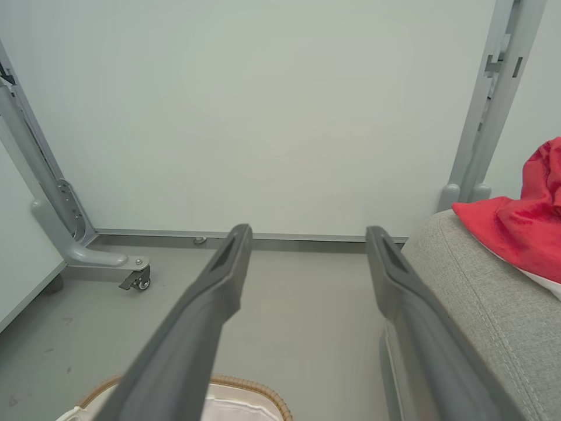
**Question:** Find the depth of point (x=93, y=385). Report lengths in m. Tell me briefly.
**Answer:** 0.553 metres, roughly.

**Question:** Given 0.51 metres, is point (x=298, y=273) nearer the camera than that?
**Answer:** Nope.

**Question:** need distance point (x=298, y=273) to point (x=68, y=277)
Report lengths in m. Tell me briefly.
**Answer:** About 0.637 metres apart.

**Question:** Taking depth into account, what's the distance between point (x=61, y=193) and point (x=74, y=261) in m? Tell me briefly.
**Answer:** Close to 0.186 metres.

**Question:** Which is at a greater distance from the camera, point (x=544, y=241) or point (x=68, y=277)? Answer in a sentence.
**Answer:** Point (x=68, y=277) is the farther one.

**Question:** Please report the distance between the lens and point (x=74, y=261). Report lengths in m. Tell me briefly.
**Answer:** 0.723 metres from the camera.

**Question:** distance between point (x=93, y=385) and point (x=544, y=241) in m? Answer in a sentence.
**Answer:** That's roughly 0.741 metres.

